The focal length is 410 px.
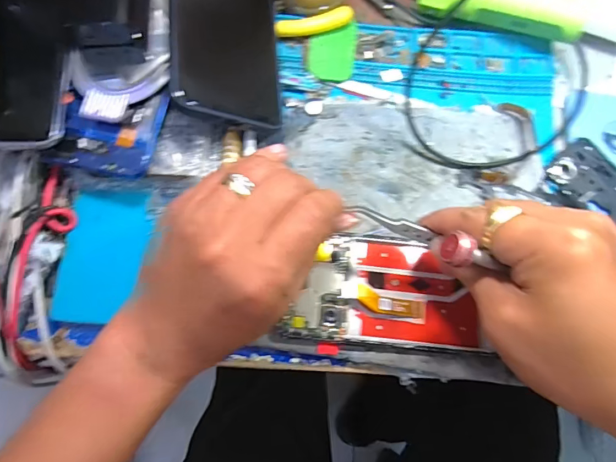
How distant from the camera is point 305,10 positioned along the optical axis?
13.26 inches

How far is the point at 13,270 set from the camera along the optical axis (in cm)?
26.2

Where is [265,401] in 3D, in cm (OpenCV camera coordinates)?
(-5.2, 20.7, 50.0)

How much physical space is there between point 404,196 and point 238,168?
0.142m

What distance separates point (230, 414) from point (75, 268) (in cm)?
29.7

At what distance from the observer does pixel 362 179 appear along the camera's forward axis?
30.4 centimetres

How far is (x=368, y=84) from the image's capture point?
31.9 cm

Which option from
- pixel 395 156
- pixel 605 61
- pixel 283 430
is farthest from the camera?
pixel 283 430

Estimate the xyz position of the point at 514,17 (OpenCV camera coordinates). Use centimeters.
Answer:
(15.3, -15.8, 30.5)

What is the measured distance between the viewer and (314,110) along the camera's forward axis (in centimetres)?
30.7

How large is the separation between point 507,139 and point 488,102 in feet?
0.110

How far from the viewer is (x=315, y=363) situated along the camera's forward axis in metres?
0.278

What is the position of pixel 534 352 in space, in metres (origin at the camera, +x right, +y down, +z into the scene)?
(0.102, 0.055, 0.186)

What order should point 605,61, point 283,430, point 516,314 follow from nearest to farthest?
point 516,314
point 605,61
point 283,430

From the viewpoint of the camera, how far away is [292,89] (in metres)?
0.312

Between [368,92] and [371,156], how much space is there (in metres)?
0.052

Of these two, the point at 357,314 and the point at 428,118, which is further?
the point at 428,118

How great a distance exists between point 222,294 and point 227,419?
37.1cm

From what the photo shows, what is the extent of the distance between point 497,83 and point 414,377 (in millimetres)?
233

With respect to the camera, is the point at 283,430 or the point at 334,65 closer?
the point at 334,65

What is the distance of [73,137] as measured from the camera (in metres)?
0.266

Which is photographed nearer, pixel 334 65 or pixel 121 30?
pixel 121 30

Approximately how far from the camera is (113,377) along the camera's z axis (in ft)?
0.703
